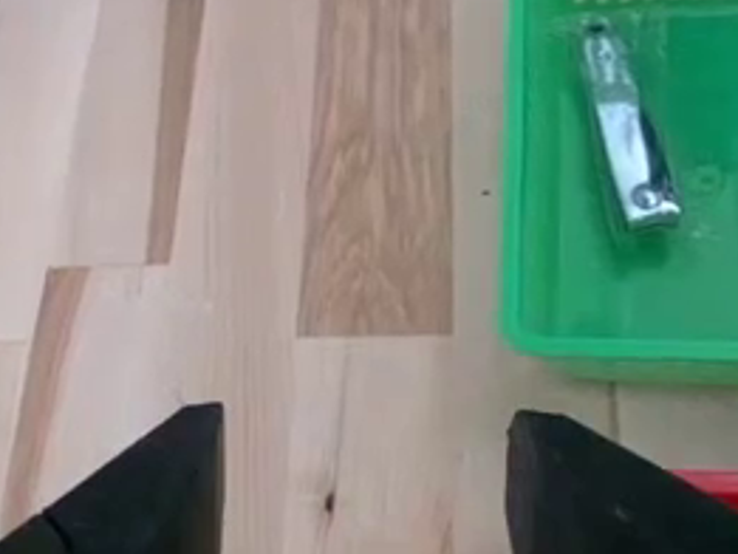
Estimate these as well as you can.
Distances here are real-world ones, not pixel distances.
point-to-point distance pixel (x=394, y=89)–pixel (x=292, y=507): 14.1 cm
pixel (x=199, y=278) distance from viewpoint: 28.9 cm
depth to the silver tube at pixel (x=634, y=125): 27.5 cm
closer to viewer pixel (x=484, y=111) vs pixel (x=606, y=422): Pixel (x=606, y=422)
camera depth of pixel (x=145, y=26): 33.8 cm
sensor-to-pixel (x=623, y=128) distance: 27.6 cm
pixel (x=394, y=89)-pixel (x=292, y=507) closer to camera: Pixel (x=292, y=507)
